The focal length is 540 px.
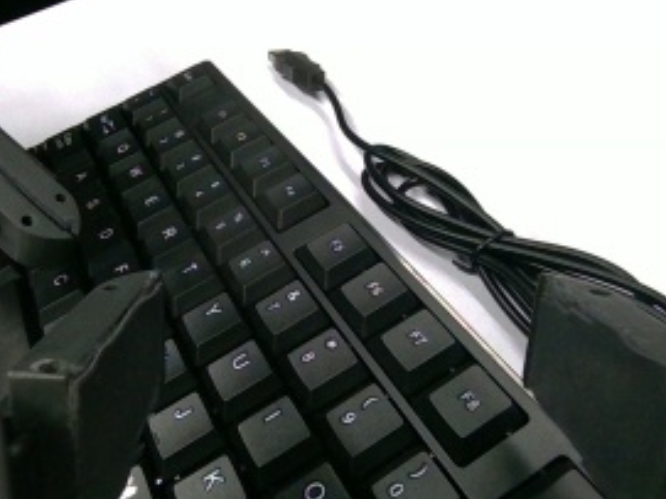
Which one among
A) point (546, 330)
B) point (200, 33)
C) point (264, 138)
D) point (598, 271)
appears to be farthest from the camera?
point (200, 33)

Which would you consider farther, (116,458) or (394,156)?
(394,156)

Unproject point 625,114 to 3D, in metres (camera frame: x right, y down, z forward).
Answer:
(0.109, -0.050, 0.209)

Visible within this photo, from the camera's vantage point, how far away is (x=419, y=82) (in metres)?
0.240

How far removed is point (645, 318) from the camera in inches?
3.12

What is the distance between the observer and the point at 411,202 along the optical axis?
17.7 cm

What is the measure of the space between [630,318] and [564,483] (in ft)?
0.151

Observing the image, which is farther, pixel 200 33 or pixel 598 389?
pixel 200 33

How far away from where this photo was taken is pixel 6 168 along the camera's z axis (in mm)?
147

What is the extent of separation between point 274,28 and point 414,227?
171mm

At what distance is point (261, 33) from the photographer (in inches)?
11.40

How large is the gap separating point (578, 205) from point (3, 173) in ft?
0.588

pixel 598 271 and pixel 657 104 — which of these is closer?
pixel 598 271

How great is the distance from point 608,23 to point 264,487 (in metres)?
0.246

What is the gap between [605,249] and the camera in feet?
0.558

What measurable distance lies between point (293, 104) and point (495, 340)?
143mm

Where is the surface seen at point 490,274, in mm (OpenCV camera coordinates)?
(46, 7, 162)

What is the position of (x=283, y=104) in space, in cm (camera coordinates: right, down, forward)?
(-2.3, -6.6, 24.5)

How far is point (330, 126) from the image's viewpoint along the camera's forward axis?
230mm

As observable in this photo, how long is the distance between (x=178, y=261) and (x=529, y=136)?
0.451ft

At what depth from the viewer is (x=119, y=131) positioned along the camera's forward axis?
215 mm

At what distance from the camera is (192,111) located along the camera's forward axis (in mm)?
217

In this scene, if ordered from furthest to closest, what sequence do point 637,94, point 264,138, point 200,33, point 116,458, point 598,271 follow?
point 200,33 → point 637,94 → point 264,138 → point 598,271 → point 116,458
